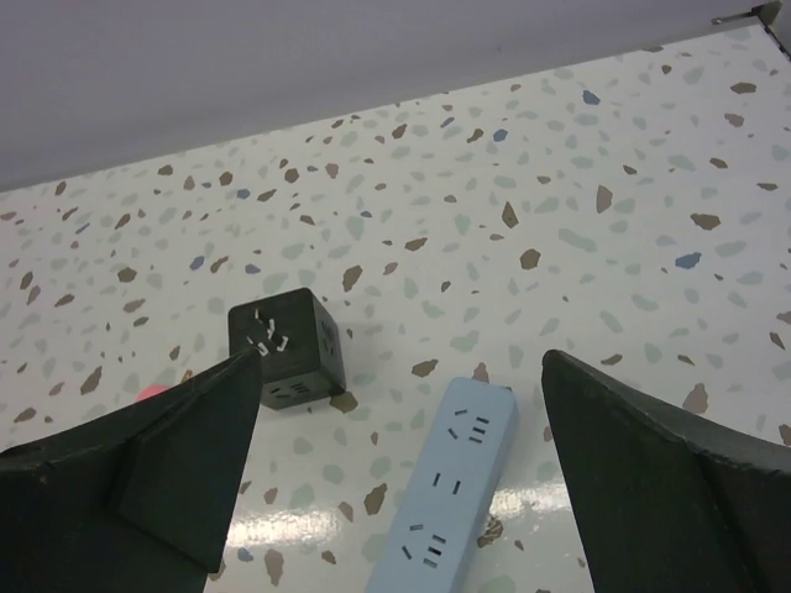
- Tell me how far the end effector's fingertips are from the black plug cube. Report lengths in inches. Round it. Tell me briefly.
- Around 7 inches, I'd say.
